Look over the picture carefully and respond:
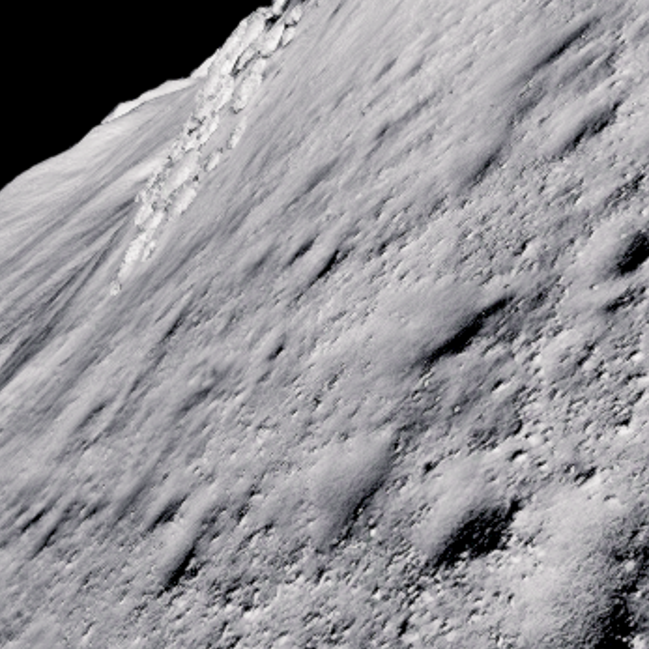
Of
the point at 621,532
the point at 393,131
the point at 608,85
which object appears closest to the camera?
the point at 621,532

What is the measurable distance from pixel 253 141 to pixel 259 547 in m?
11.6

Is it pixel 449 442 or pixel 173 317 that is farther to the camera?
pixel 173 317

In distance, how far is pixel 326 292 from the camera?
7.42 meters

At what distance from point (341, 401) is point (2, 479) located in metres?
10.4

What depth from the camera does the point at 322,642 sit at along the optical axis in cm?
388

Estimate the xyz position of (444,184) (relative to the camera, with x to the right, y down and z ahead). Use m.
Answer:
(1.37, -1.55, 7.19)

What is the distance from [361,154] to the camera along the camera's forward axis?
963 cm

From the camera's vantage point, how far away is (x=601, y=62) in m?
6.61

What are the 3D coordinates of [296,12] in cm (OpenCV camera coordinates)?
(-79, -826, 1749)

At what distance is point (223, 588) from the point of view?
5.00 m

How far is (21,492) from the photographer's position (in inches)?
437

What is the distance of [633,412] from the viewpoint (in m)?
3.56

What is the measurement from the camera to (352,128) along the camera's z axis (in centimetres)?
1065

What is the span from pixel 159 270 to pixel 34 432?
478 cm

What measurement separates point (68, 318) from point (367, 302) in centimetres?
1719

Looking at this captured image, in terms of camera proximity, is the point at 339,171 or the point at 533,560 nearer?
the point at 533,560

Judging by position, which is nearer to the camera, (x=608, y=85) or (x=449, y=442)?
(x=449, y=442)

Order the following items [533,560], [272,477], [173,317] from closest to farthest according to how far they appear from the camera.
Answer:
[533,560]
[272,477]
[173,317]

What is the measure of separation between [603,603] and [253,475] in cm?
369

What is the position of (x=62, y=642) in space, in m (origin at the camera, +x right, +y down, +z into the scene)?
(-2.95, 3.58, 6.24)

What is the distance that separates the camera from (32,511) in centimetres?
993

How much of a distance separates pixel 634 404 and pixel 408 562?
1.74 metres
